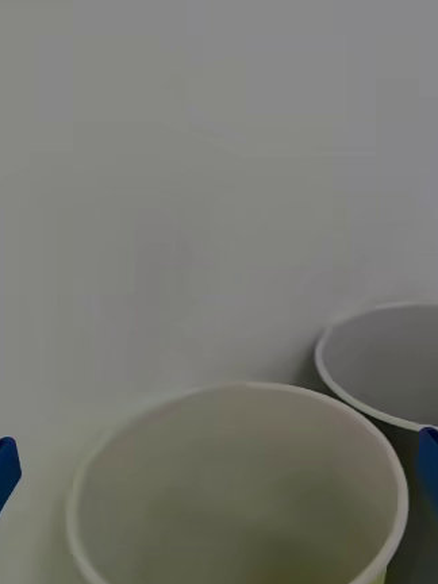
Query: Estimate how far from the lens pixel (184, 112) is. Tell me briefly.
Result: Somewhere near 35.6cm.
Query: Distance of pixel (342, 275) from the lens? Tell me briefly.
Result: I'd estimate 48.7cm.
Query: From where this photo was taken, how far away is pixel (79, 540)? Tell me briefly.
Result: Estimated at 30.4cm.
